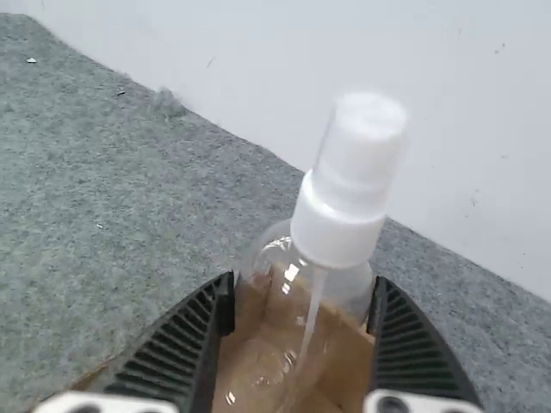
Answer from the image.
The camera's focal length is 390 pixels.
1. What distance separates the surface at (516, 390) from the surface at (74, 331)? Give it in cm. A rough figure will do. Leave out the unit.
22
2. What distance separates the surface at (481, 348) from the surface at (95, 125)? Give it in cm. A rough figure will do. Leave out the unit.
31
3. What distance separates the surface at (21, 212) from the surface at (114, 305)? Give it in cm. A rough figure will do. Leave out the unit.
9
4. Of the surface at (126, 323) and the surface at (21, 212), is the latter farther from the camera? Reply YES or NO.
YES
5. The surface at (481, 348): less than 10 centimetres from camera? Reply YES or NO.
NO
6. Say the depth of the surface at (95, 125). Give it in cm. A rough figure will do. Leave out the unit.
31
